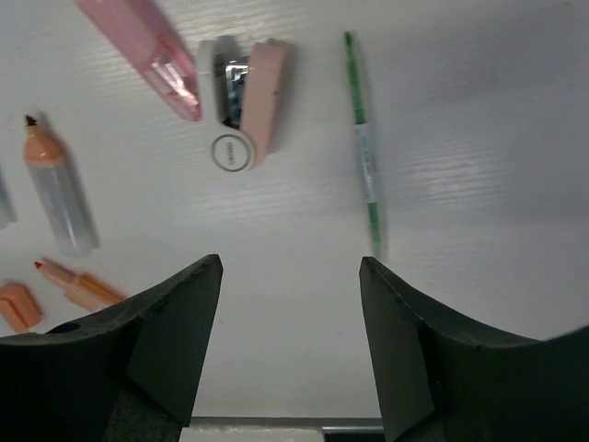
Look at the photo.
Would you say the pink marker located at [133, 25] is left or right of the gripper? Reply in plain English.
=> Relative to my fingers, the pink marker located at [133, 25] is on my left.
Is the gap between the fingertips and the orange marker located at [85, 290] smaller than 10 centimeters? (yes/no)
=> No
Hey, is the green pen located at [364, 145] within 3.6 centimeters of your fingertips right now? (yes/no)
=> No
How far ahead of the fingertips is the pink marker located at [133, 25], measured along the gripper's pointing direction? Round it. Reply in plain English.
=> To be level with the pink marker located at [133, 25], the gripper must still advance 11 centimeters.
